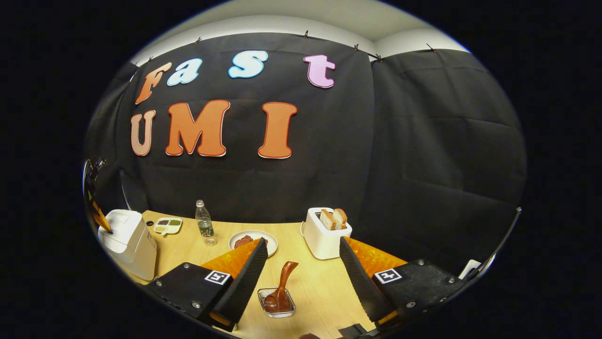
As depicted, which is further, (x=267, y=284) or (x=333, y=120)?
(x=333, y=120)

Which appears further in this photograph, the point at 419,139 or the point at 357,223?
the point at 357,223

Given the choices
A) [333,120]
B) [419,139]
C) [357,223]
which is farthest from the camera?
[357,223]

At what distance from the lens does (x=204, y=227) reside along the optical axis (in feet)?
1.448

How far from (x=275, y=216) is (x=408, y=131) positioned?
846 millimetres

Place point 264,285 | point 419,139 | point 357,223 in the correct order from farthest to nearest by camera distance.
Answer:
point 357,223
point 419,139
point 264,285

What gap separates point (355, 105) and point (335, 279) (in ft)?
3.027

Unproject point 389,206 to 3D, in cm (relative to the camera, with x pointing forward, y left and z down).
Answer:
(66.2, -44.5, 19.7)

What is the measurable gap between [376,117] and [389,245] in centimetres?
81.4

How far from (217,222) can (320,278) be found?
582 mm

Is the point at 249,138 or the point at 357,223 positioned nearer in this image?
the point at 249,138

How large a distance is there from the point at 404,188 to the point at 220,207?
930 millimetres

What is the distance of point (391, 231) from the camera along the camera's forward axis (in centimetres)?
61.8

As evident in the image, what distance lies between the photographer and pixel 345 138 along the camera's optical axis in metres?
0.770

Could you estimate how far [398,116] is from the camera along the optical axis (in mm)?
605

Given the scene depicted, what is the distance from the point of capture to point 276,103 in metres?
0.641

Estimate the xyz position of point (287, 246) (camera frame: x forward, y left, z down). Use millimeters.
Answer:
(542, 61, 339)

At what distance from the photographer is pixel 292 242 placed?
1.890 feet

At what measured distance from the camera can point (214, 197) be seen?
26.78 inches

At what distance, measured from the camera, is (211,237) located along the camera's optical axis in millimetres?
465

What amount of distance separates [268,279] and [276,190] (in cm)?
48.9

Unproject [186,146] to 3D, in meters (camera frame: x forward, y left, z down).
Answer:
(0.575, 0.578, -0.151)

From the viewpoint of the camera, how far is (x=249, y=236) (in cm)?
57.3
